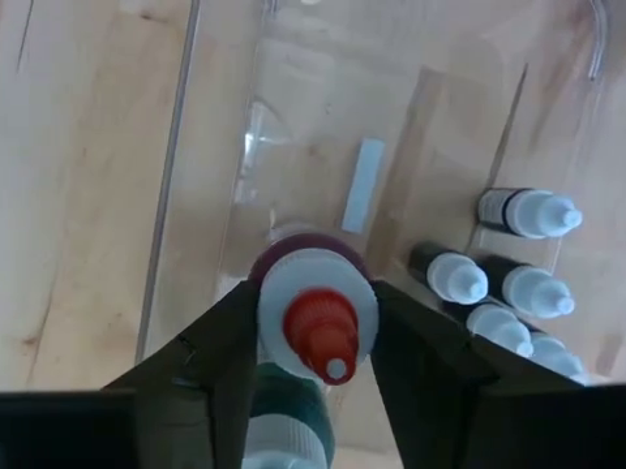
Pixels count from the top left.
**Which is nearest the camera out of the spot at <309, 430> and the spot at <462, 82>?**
spot at <309, 430>

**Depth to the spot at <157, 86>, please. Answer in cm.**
17.4

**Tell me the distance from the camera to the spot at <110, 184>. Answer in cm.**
17.6

